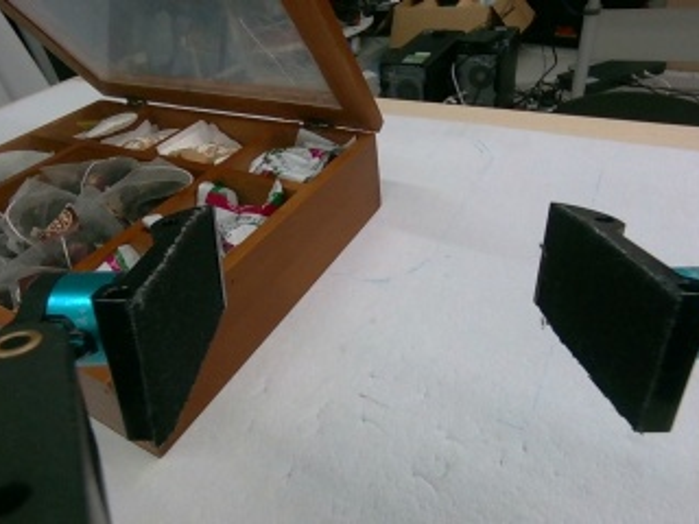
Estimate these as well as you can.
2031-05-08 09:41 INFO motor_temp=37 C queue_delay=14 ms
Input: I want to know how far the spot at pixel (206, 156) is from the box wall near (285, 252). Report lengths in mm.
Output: 106
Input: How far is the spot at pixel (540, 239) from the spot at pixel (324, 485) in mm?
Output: 177
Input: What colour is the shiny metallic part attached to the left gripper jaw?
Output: The shiny part is turquoise blue.
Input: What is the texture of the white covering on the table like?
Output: Slightly wrinkled, with small creases
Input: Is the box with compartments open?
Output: Yes, the box is open.
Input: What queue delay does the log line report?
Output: The log line reports a queue delay of 14 ms.
